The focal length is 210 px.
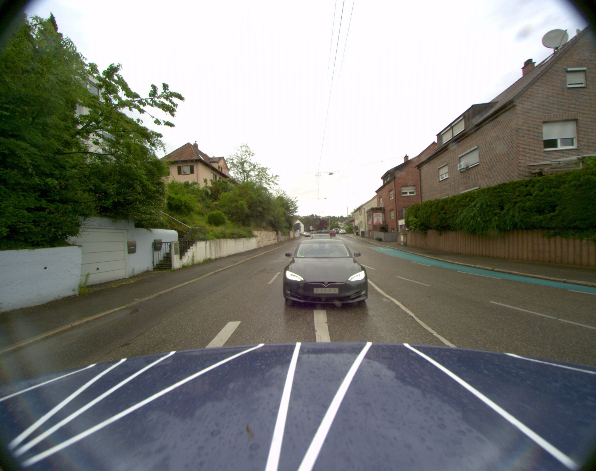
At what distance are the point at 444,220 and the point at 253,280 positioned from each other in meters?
13.3

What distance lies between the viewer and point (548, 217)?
922cm

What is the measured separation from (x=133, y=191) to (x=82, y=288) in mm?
4315

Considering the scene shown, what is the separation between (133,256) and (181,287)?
156 inches

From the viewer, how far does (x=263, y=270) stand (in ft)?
35.0

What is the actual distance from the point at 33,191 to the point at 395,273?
11514mm

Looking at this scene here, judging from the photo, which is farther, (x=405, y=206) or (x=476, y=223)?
(x=405, y=206)

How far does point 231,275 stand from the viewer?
972 centimetres

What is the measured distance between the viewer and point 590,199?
8.07 metres

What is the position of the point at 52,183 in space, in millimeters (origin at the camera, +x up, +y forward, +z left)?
(1442, 5596, 6605)

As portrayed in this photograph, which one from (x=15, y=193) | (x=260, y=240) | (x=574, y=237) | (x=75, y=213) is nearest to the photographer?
(x=15, y=193)

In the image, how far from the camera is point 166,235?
11.8 meters

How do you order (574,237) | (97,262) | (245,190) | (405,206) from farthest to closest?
(405,206) > (245,190) > (574,237) > (97,262)

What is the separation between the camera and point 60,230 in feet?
18.9

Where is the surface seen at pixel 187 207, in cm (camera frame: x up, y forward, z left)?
(223, 1516, 813)

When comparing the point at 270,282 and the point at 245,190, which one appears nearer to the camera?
the point at 270,282

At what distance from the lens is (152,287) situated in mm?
7784

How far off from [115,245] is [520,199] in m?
18.4

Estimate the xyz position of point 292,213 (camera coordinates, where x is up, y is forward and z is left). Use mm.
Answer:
(5829, 49698, 1670)

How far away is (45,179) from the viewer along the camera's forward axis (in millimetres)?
5780

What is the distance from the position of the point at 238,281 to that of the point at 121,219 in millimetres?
5820

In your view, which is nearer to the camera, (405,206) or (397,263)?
(397,263)

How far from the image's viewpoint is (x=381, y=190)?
35442mm
